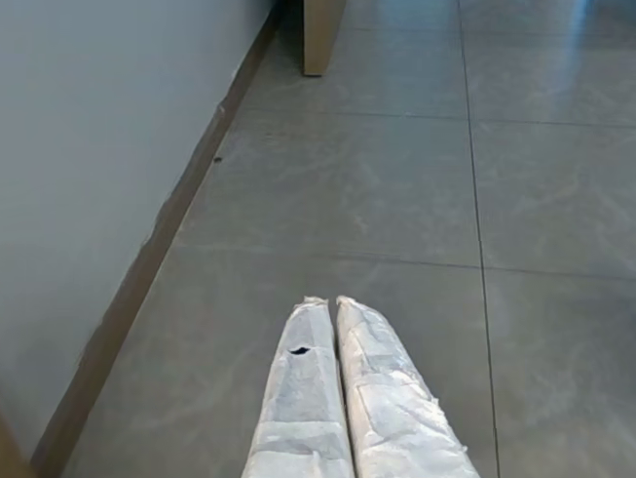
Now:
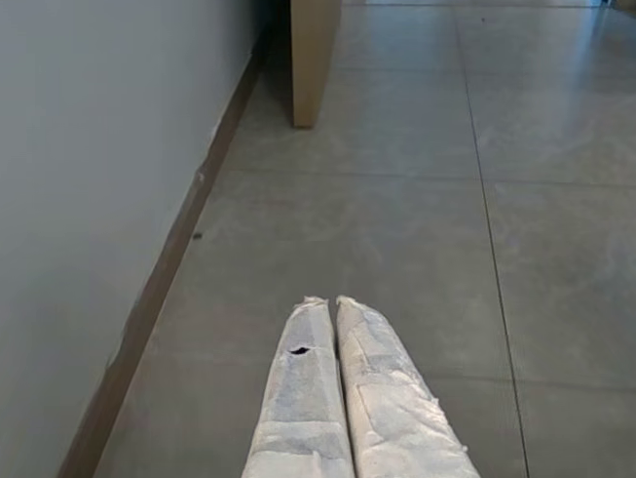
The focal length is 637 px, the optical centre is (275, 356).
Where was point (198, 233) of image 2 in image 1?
[218, 157]
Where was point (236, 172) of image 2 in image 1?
[252, 111]
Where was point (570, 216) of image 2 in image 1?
[544, 147]
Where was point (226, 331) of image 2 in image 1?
[241, 229]
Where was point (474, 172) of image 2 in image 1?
[464, 112]
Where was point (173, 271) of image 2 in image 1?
[197, 185]
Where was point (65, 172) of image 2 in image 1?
[117, 71]
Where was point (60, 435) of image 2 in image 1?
[108, 285]
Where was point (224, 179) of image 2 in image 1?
[242, 116]
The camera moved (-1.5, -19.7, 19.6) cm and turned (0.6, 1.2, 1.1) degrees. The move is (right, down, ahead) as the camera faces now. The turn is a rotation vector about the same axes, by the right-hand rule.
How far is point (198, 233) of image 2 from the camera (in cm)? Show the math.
In image 1: (218, 157)
Lens distortion: small
Without the rotation = (218, 157) rotated by (-0.6, -1.2, -1.1) degrees = (201, 165)
Parallax in y = 165 − 233 = -68 px
Pixels from centre = 165 − 356 = -191 px
Depth = (focal length × move down − pixels from centre × move ahead) / parallax = (637 × (-19.7) − (-191) × 19.6) / (-68) = (-12548.9 − (-3743.6)) / (-68) = -8805.3 / (-68) = 129.5 cm
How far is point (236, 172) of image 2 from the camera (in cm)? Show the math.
In image 1: (252, 111)
Lens distortion: small
Without the rotation = (252, 111) rotated by (-0.6, -1.2, -1.1) degrees = (234, 119)
Parallax in y = 119 − 172 = -53 px
Pixels from centre = 119 − 356 = -237 px
Depth = (focal length × move down − pixels from centre × move ahead) / parallax = (637 × (-19.7) − (-237) × 19.6) / (-53) = (-12548.9 − (-4645.2)) / (-53) = -7903.7 / (-53) = 149.1 cm
